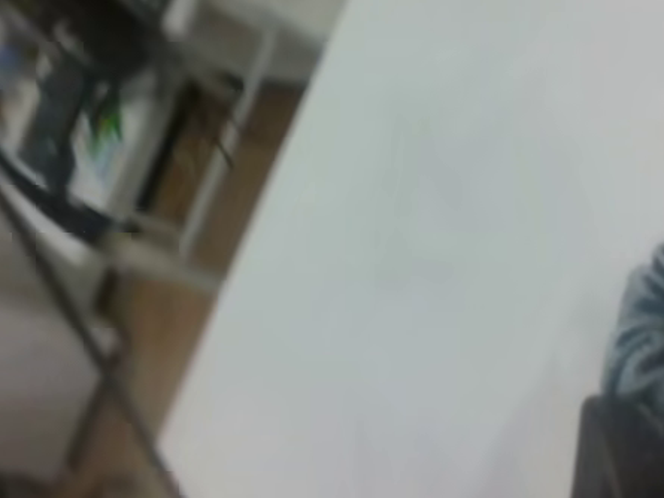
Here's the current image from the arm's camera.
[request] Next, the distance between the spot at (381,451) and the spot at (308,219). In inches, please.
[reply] roughly 9.2 inches
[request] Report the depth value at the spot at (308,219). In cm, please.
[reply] The spot at (308,219) sits about 74.9 centimeters away.
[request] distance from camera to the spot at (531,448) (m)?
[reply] That's 0.482 meters.
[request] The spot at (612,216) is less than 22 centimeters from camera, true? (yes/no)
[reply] No
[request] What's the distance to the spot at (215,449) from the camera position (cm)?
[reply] Looks like 75.2 centimeters.
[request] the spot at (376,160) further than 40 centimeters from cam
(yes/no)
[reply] Yes
